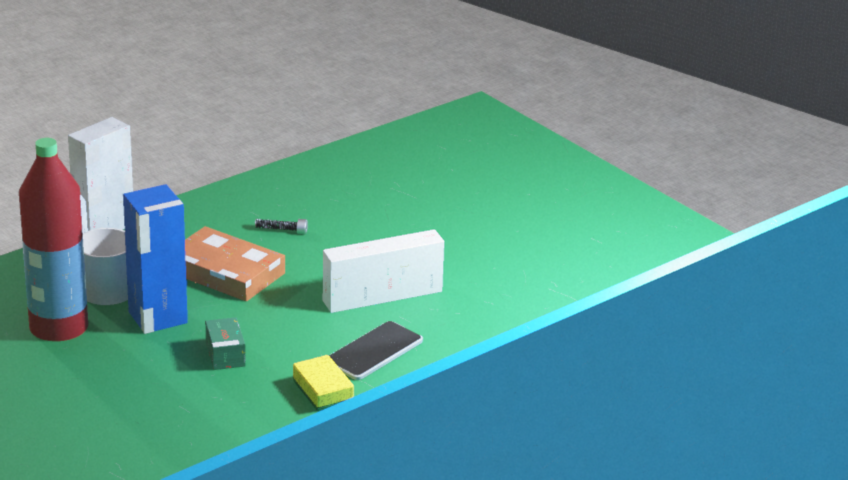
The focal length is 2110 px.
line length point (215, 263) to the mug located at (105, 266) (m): 0.18
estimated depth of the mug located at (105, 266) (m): 3.20
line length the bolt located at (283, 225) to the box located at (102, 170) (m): 0.30
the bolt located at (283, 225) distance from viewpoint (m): 3.42
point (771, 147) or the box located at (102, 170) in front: box located at (102, 170)
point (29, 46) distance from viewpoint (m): 5.53
